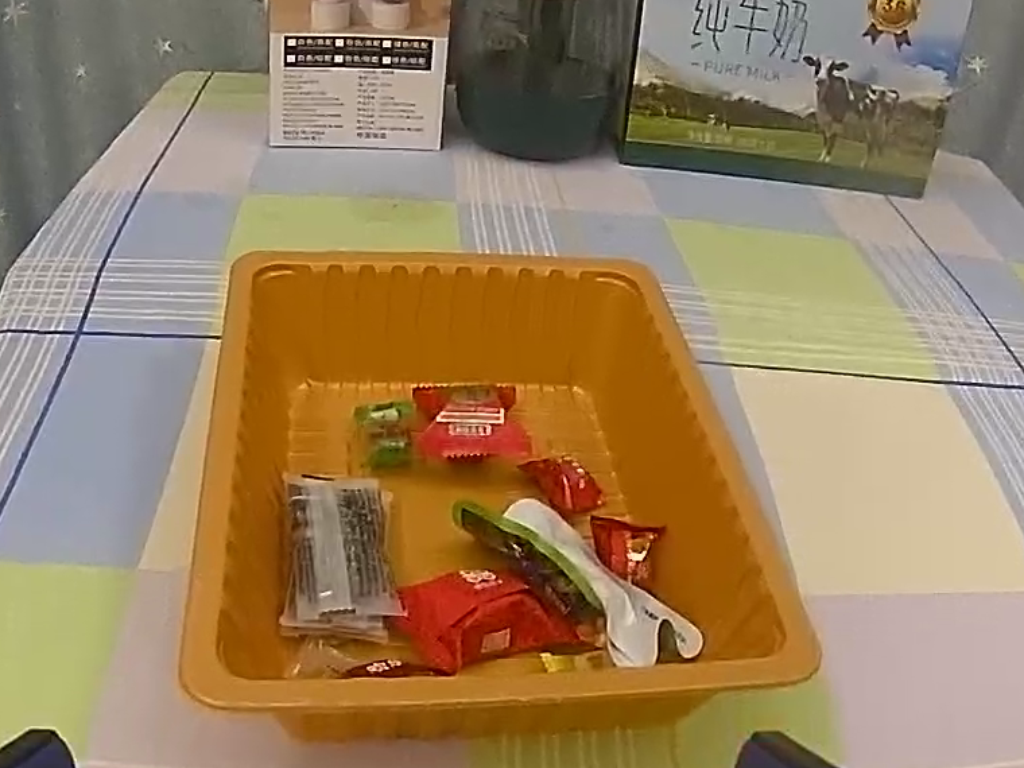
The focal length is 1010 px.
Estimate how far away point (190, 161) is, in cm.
72.0
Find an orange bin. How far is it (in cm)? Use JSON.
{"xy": [601, 369], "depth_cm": 52.0}
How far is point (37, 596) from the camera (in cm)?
41.4
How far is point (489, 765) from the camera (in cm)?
36.5
